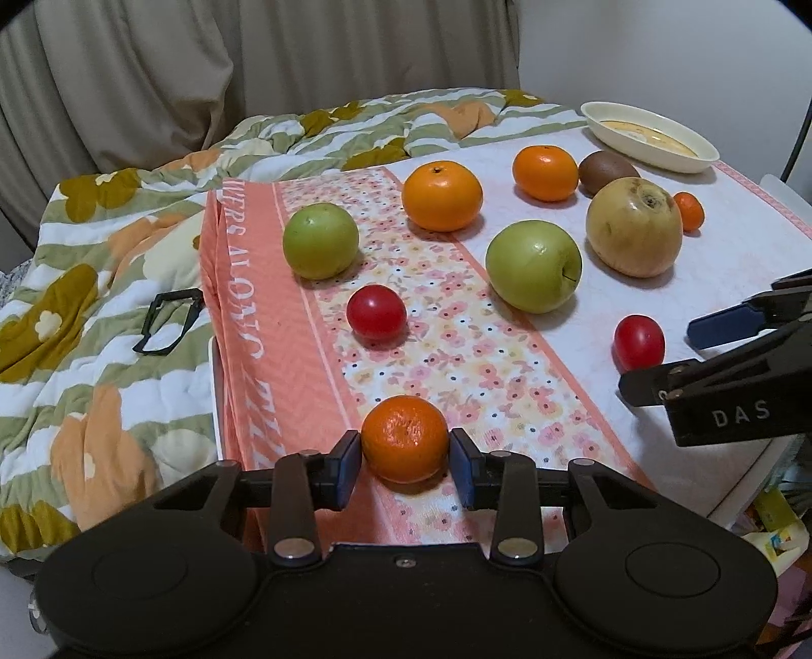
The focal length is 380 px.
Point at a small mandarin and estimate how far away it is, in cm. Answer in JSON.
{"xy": [405, 439], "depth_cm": 14.0}
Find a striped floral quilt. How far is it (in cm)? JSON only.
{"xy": [102, 243], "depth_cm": 62.6}
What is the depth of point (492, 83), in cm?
131.1
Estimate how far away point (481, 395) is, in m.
0.186
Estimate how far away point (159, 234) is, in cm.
63.0
